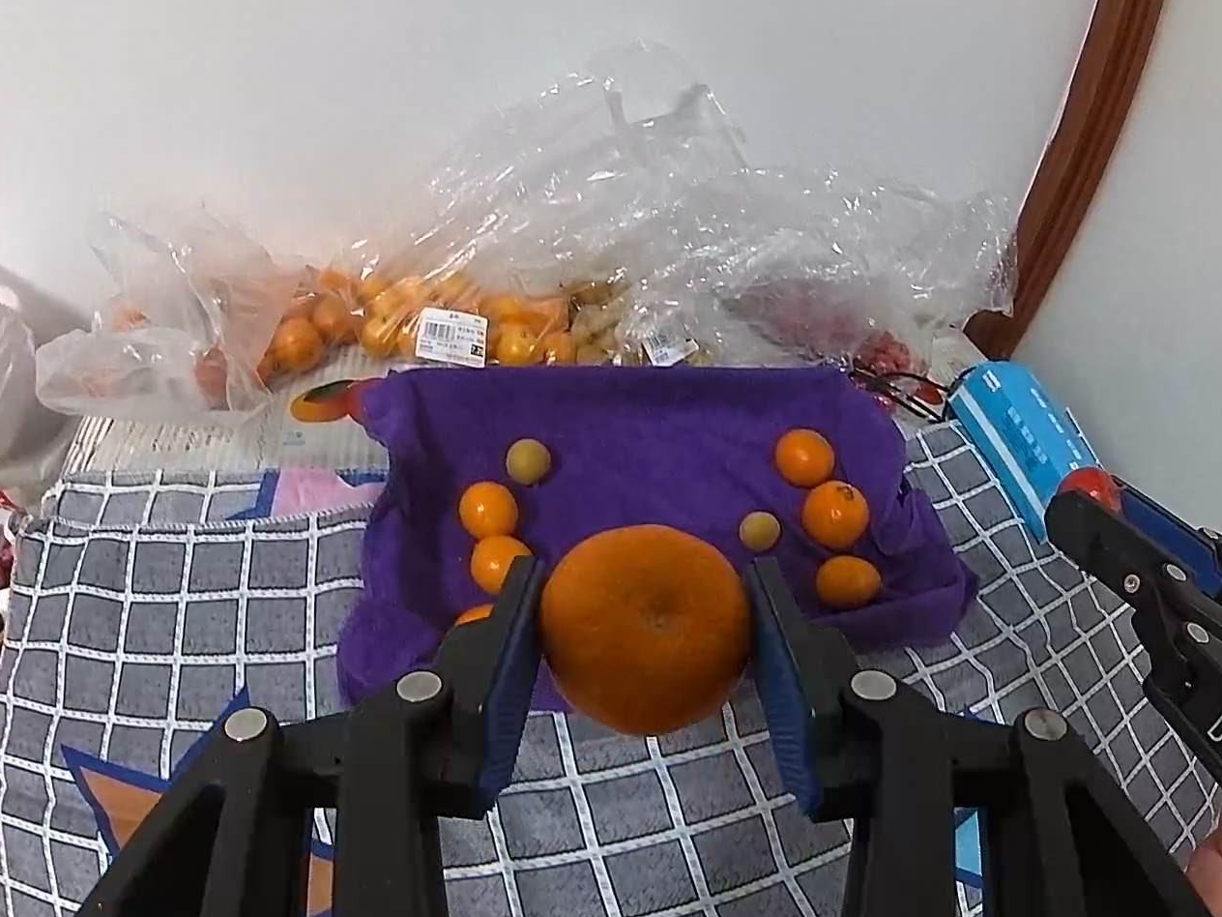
Prompt: If the arm on the image's left takes whichever of the two is further left, which does it take, the round orange at <645, 612> or the small orange at <833, 517>?
Response: the round orange

Prompt: Would the small orange at <833, 517> be in the half of this photo touching the neighbouring image if the neighbour went on the right?
Response: yes

Prompt: If depth is the z coordinate along the optical axis, pointing away from the lens, is the depth of the round orange at <645, 612> lower than that of the small orange at <833, 517>?
Response: yes

Prompt: If the arm drove the camera straight at either of the round orange at <645, 612> or the small orange at <833, 517> at the same speed, which would leave less time to stop before impact?
Response: the round orange

